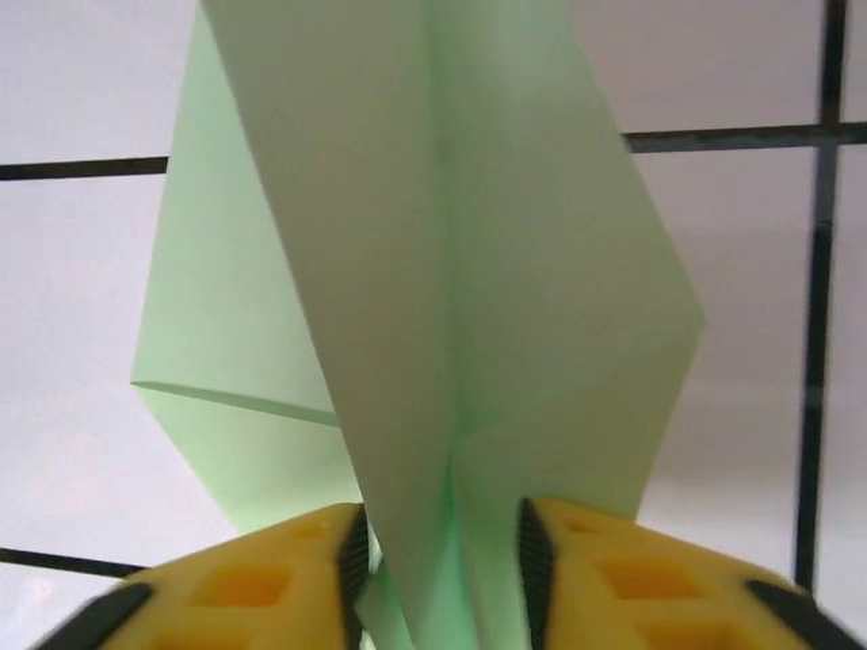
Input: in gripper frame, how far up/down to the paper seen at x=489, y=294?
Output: Up: 3.2 cm.
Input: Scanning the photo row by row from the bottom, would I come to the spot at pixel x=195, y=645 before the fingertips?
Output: Yes.
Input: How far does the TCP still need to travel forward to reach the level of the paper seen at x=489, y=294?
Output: 2.9 cm.
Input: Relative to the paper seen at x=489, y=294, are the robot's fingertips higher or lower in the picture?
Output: Lower.
